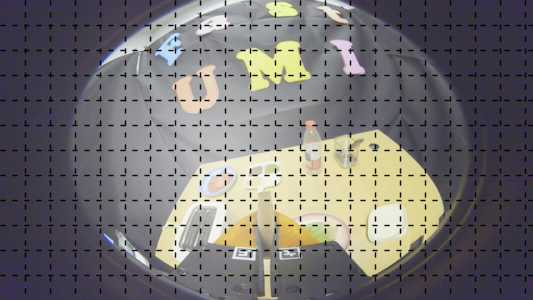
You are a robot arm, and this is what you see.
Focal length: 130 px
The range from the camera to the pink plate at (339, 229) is 26.2 cm.
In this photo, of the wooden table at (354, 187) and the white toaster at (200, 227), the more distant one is the wooden table.
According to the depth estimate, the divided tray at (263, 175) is 56.8 cm from the camera.
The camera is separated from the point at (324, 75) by 59.8 cm.
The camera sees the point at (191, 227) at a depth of 21.8 cm.
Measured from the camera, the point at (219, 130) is 78.1 cm away.
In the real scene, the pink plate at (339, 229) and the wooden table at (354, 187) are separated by 19.4 cm, point to point.
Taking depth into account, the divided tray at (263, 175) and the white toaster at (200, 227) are 37.8 cm apart.
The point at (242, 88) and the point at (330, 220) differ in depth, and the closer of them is the point at (330, 220).
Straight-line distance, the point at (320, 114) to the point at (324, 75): 28.3 cm.
